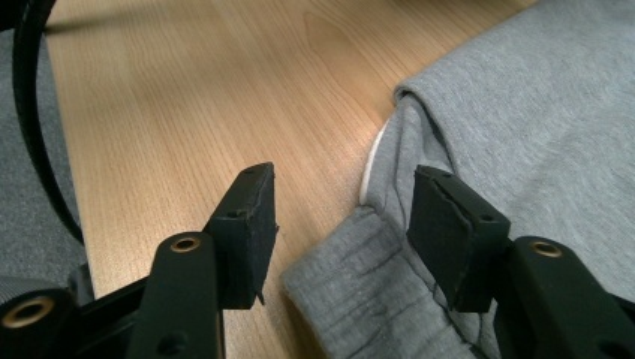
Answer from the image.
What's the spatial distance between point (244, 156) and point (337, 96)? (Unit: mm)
approx 56 millimetres
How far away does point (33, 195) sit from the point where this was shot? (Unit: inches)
31.4 inches from the camera.
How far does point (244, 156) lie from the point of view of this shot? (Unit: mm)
Approximately 144 millimetres.
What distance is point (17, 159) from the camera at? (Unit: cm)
It's roughly 84.2 centimetres from the lens.
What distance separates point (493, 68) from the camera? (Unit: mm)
Maybe 175 millimetres.
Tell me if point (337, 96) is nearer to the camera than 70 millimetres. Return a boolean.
false
